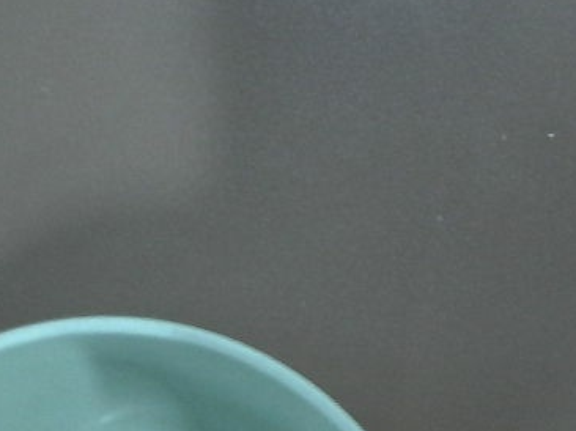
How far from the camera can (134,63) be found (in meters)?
0.203

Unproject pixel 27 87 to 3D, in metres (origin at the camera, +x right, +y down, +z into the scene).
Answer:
(-0.071, -0.035, 0.205)

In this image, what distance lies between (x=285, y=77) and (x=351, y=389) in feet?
0.283

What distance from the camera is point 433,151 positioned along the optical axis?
0.196 meters

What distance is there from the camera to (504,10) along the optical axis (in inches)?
7.74

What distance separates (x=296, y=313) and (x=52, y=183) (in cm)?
7.5

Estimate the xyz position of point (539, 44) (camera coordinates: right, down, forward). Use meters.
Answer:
(0.069, -0.047, 0.195)

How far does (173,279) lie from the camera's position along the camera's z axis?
19.9 centimetres

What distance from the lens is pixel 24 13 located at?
206mm

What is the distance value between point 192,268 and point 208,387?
4.0 cm

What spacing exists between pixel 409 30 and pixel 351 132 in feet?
0.107

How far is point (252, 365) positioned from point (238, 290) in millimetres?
57

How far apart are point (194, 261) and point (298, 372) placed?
0.041 meters

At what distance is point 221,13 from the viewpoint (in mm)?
202

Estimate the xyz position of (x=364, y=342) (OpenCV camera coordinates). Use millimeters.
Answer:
(20, 34, 194)

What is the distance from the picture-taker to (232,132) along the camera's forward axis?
0.657 feet

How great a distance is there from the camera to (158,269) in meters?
0.199

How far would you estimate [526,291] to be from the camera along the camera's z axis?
19.2 cm
